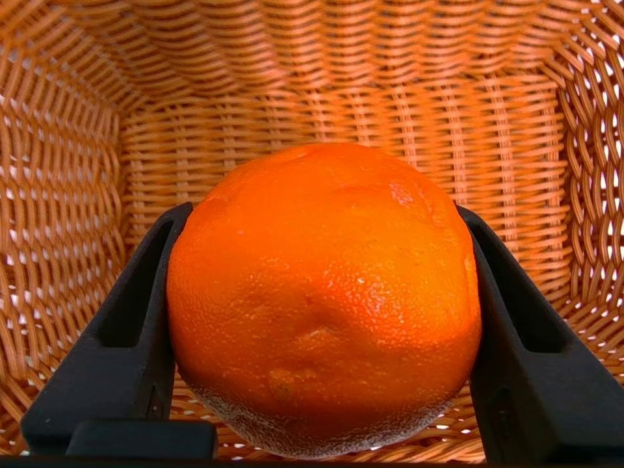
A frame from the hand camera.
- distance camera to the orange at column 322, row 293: 7.4 centimeters.
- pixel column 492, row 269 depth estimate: 10.2 centimeters.
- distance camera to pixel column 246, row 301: 7.7 centimeters.
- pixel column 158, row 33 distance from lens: 17.7 centimeters.
